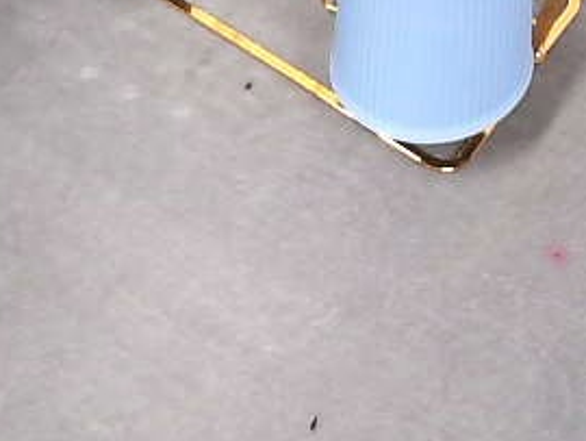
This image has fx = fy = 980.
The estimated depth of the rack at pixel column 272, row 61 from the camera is 468 mm.
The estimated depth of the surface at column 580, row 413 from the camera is 398 mm.
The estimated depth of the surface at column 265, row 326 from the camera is 405 mm.
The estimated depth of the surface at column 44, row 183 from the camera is 427 mm.
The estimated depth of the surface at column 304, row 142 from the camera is 449 mm.
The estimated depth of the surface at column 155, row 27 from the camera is 472 mm.
